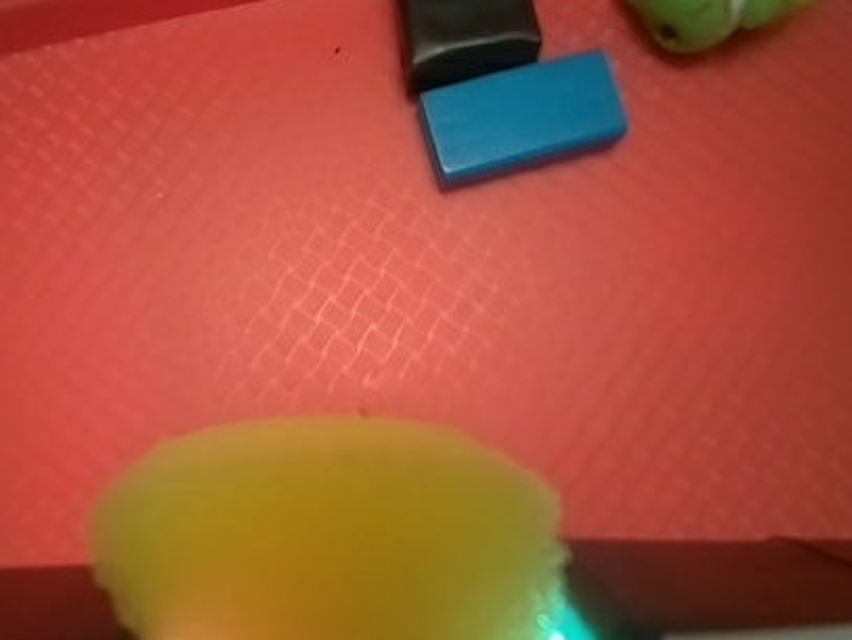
Input: Give me the longest visible dimension of the blue block at pixel [517, 118]. Measure in centimetres. Return JSON.
Output: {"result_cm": 6.3}
Input: the blue block at pixel [517, 118], width
Measure in centimetres. Return JSON.
Output: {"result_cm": 3.0}
Input: Estimate how far from the lens the blue block at pixel [517, 118] is. Measure in centimetres. Return JSON.
Output: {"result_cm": 21.7}
